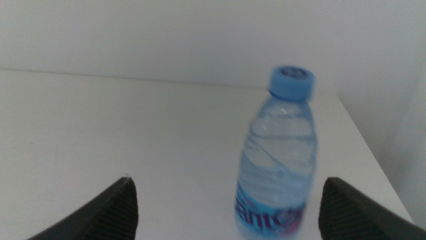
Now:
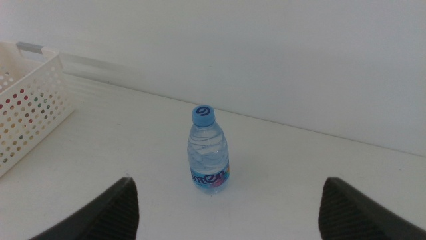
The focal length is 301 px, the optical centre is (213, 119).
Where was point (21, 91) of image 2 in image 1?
out of view
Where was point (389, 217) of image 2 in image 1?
on the gripper
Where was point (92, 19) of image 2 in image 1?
out of view
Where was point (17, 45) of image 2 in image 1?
out of view
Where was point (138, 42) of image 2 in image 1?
out of view
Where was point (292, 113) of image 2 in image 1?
[142, 61]
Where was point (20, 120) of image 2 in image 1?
out of view
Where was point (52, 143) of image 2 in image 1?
out of view
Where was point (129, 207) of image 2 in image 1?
on the gripper
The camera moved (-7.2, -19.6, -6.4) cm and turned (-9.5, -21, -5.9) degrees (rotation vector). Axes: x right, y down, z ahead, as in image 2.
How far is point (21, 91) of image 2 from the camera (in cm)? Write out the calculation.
Same point in image 1: out of view, so can't triangulate
Depth ≈ 54.9 cm
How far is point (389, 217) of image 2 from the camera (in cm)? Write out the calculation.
Same point in image 1: it moves with the camera, so can't triangulate
Depth ≈ 8.5 cm
